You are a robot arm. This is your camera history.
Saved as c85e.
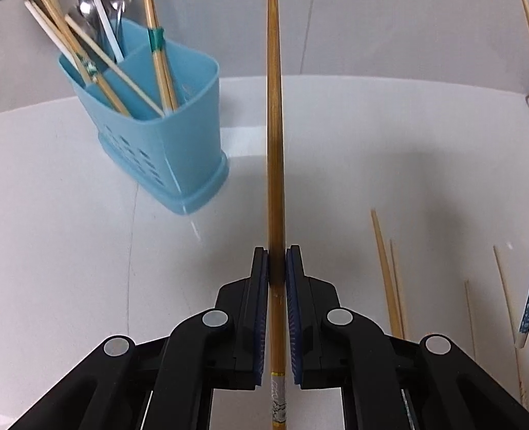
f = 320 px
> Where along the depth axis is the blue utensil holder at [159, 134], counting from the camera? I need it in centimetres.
Its depth is about 19.5cm.
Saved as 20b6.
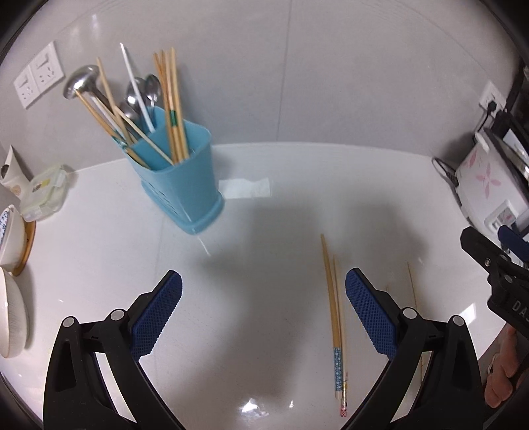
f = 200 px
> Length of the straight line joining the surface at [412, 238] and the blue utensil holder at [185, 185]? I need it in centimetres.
36.9cm or so.
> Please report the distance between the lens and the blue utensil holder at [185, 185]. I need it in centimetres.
Roughly 20.4cm.
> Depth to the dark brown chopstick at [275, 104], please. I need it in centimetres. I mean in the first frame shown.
I'd say 12.6cm.
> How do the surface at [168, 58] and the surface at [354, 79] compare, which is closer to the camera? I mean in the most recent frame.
Looks like the surface at [168, 58].
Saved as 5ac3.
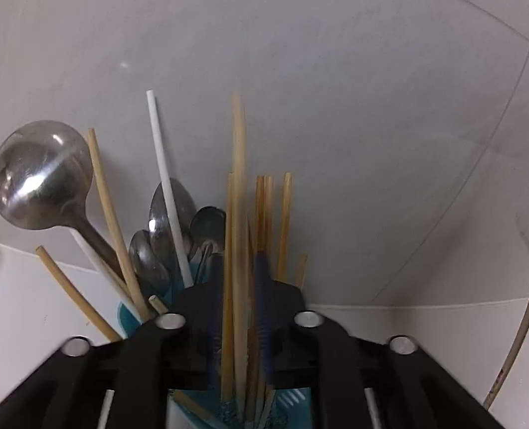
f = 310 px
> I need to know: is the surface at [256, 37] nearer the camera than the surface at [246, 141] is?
Yes.
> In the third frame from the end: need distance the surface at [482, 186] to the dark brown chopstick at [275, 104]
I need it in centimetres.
Looks like 34.1cm.
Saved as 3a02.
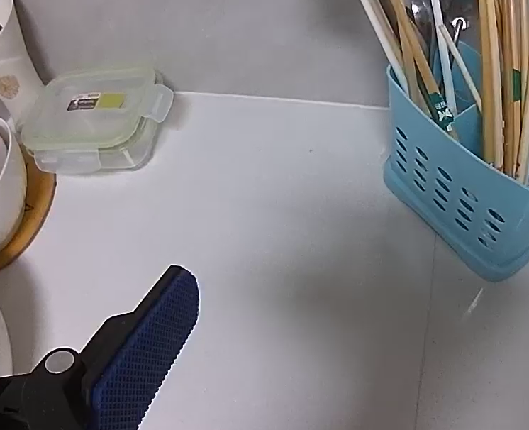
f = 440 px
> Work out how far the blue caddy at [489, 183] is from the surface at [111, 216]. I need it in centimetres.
I'd say 36.8cm.
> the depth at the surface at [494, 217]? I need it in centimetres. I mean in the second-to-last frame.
Estimated at 24.4cm.
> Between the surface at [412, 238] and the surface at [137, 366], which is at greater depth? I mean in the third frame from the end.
I think the surface at [412, 238].
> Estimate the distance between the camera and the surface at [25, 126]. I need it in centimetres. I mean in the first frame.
The camera is 34.5cm from the surface at [25, 126].
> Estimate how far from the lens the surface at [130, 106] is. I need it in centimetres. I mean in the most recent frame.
Maybe 44.5cm.
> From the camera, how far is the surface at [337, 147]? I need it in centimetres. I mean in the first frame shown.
It's about 34.4cm away.
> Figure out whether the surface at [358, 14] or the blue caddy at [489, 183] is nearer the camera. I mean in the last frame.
It's the blue caddy at [489, 183].
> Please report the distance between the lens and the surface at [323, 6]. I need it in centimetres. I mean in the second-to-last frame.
The depth is 13.0cm.
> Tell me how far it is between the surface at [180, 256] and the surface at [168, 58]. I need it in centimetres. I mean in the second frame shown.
27.7cm or so.
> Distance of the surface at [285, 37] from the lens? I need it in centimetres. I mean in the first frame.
I'd say 33.0cm.
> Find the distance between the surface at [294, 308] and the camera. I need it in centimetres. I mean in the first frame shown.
Estimated at 8.9cm.
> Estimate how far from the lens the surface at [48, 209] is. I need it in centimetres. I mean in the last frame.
I'd estimate 47.2cm.
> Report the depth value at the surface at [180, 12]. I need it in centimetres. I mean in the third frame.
13.2cm, roughly.
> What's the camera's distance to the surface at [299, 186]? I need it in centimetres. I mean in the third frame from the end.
The camera is 33.6cm from the surface at [299, 186].
